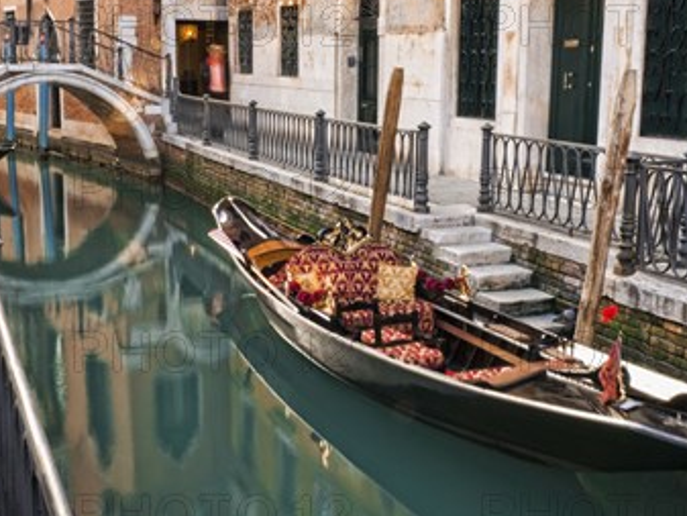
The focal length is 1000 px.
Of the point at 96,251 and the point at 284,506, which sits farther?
the point at 96,251

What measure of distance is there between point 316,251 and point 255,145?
6.57 meters

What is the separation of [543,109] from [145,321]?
4.85 meters

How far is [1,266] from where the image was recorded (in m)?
12.9

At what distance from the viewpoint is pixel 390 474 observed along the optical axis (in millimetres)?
6816

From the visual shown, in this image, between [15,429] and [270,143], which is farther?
[270,143]

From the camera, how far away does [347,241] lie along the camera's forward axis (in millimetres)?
7892

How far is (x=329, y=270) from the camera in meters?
7.57

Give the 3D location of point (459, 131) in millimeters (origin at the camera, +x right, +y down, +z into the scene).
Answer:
(1392, -1523, 12153)

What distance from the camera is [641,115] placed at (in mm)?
9336

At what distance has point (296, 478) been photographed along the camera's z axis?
675cm

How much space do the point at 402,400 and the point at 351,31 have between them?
28.6ft

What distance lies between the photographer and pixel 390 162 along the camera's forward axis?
30.6 feet

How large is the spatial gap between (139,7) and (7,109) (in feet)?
18.4

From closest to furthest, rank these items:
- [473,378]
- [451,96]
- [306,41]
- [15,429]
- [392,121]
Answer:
[15,429]
[473,378]
[392,121]
[451,96]
[306,41]

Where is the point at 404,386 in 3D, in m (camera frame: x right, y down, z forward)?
(0.40, 0.85, 6.71)

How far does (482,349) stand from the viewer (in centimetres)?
688

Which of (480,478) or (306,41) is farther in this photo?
(306,41)

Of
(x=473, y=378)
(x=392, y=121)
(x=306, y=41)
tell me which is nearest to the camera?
(x=473, y=378)

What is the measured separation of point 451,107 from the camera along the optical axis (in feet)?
40.6

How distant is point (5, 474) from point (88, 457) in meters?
4.18

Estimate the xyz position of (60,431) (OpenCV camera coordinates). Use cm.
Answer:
(-210, 128, 730)

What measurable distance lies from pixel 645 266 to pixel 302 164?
642cm
